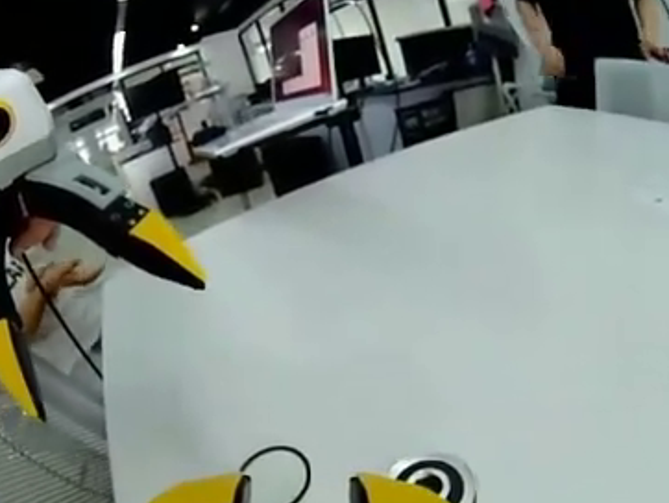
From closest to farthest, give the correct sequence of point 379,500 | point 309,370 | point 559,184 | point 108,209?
point 379,500
point 108,209
point 309,370
point 559,184

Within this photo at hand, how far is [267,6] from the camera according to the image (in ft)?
12.682

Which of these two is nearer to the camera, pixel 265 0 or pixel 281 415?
pixel 281 415

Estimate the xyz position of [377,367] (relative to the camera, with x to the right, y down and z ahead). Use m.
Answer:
(0.028, 0.073, 0.239)

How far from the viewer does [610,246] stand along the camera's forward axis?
292 mm

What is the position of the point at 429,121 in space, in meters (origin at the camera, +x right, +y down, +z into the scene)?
(0.505, -0.686, 1.938)

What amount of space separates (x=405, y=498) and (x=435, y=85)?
207.6 centimetres

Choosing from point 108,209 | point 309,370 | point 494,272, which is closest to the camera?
point 108,209

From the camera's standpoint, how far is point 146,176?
9.786ft

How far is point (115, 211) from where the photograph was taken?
17.8cm

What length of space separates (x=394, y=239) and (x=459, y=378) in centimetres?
19.8

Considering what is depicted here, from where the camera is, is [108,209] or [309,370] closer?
[108,209]

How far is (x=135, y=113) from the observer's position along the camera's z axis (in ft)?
8.981

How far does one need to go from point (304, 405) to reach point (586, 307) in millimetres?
207

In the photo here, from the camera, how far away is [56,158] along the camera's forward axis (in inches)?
7.24

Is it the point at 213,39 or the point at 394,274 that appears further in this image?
the point at 213,39

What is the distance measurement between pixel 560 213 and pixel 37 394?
452 millimetres

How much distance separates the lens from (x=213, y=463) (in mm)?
192

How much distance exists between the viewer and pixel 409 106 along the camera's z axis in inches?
73.81

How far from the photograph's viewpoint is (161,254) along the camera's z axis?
17.6 cm

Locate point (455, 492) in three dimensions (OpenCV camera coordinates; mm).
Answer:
(52, 97, 133)

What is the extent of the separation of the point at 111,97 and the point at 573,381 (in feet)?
15.856

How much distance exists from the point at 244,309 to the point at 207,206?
2.936 metres
